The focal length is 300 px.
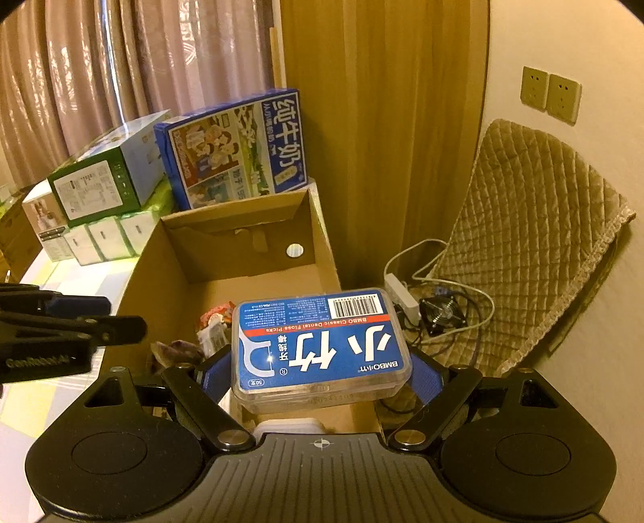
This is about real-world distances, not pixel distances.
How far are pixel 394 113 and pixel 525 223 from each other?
0.394 metres

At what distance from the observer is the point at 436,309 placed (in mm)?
778

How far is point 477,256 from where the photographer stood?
687 mm

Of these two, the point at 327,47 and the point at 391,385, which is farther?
the point at 327,47

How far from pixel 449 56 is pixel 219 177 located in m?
0.608

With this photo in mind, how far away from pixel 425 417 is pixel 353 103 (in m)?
0.696

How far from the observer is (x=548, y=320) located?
0.445 m

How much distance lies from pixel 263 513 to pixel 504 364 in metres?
0.686

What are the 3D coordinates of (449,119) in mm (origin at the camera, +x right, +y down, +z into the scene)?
(332, -414, 654)

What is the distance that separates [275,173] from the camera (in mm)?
601

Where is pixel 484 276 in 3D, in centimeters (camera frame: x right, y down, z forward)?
(40.0, -0.6, 66.2)

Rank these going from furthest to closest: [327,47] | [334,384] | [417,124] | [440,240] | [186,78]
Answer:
1. [186,78]
2. [440,240]
3. [417,124]
4. [327,47]
5. [334,384]

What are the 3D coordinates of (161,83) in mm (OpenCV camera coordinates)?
(-774, -947, 1085)

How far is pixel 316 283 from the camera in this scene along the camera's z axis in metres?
0.446

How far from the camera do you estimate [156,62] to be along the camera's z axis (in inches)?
39.45

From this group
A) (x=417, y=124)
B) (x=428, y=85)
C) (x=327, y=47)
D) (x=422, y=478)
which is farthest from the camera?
(x=417, y=124)

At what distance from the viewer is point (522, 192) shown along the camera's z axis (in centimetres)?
50.8

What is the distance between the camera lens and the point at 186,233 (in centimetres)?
39.1

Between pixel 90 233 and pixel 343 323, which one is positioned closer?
pixel 343 323

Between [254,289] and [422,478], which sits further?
[254,289]

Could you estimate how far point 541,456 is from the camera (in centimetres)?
4.2

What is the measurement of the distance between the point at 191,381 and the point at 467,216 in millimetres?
781

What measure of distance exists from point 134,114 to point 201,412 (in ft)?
5.383
